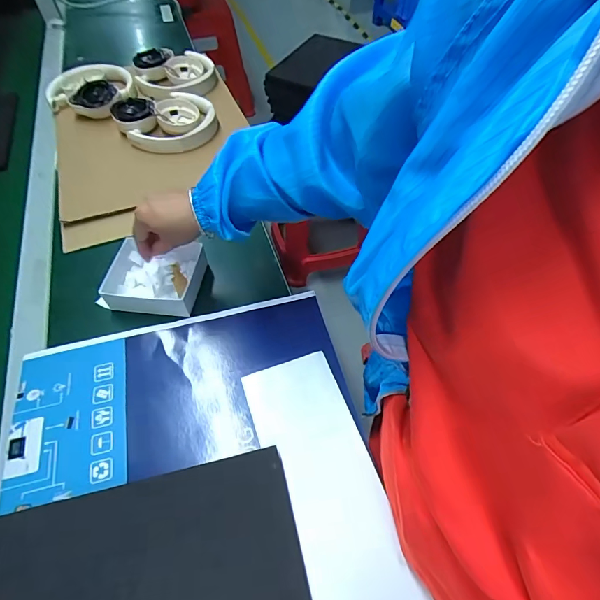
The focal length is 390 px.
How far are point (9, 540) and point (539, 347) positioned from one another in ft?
1.405

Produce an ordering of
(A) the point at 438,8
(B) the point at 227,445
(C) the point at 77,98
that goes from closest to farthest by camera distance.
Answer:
(A) the point at 438,8 < (B) the point at 227,445 < (C) the point at 77,98

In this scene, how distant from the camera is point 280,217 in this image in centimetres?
40.1

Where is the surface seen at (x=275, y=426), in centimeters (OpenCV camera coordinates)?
(-2.5, 13.2, 40.9)

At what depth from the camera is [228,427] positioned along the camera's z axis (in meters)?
0.408

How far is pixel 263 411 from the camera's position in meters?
0.419

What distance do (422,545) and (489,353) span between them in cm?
18.5

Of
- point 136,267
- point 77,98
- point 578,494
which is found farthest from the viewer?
point 77,98

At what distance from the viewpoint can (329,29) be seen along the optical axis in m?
2.300

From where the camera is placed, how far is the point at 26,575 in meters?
0.319

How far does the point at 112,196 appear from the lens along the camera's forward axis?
0.758 metres

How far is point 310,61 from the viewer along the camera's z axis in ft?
3.441

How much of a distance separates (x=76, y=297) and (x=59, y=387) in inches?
4.99

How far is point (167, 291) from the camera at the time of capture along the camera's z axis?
49.6cm

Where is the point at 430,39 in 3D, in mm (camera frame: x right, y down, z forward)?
(62, -123, 186)

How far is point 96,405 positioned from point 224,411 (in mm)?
137

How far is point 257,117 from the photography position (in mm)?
2078

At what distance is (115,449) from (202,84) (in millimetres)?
666

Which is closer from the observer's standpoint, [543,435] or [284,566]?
[543,435]

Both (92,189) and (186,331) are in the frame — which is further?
(92,189)

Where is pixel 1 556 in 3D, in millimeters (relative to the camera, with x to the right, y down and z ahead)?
(-249, 215, 328)

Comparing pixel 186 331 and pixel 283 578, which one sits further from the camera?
pixel 186 331
